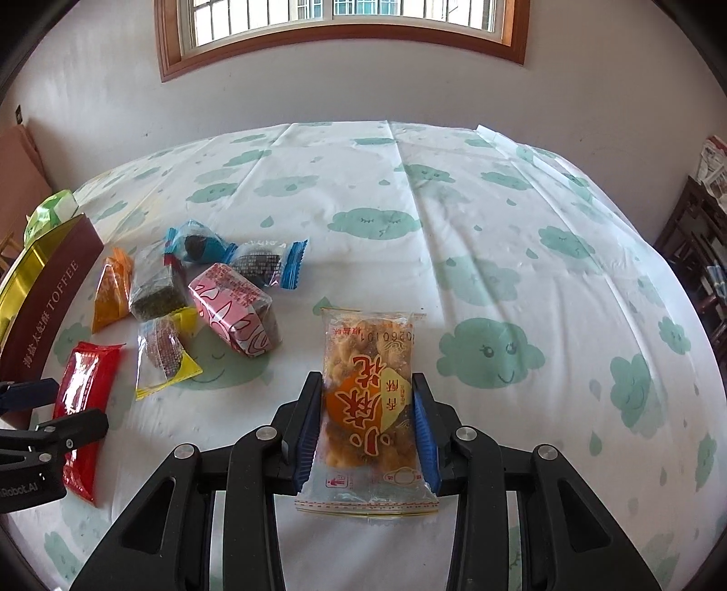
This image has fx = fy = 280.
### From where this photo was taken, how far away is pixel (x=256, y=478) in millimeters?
59

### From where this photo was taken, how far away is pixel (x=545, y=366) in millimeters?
134

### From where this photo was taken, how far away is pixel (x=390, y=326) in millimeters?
124

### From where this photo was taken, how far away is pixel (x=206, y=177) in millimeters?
290

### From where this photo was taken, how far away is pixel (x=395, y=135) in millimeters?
369

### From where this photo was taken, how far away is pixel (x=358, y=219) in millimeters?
215

